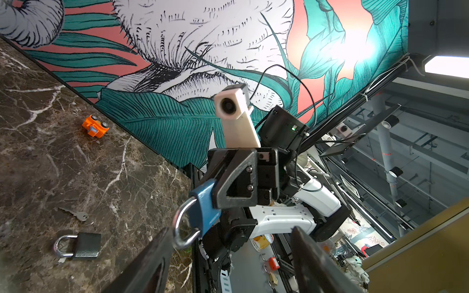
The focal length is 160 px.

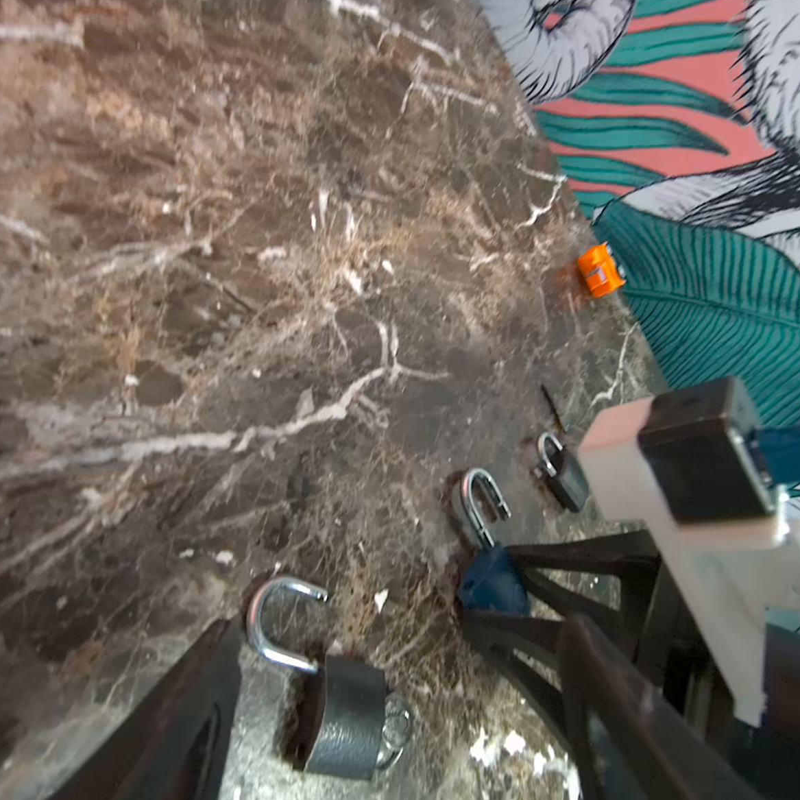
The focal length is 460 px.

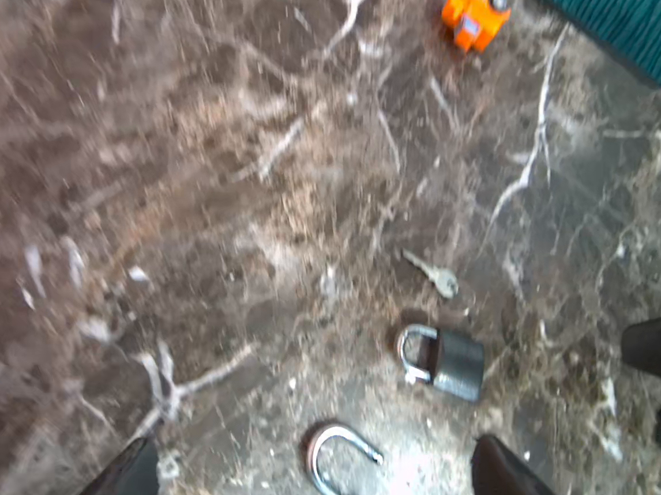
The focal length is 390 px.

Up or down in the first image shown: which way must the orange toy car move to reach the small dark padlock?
Down

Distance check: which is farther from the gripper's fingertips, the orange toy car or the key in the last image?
The orange toy car

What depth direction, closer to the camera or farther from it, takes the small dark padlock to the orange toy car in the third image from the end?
Farther

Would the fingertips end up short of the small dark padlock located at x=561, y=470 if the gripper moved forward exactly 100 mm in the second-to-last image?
Yes

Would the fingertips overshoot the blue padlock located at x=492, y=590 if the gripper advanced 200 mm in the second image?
Yes

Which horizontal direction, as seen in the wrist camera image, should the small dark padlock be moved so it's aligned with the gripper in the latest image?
Left

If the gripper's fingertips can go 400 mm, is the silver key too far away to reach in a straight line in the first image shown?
No

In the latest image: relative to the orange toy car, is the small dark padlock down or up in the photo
Down

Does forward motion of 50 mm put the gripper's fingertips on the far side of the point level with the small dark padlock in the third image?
No

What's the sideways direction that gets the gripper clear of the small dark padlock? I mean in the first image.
Right

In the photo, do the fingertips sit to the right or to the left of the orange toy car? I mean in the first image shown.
Right

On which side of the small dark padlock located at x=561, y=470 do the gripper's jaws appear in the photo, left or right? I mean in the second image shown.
Left

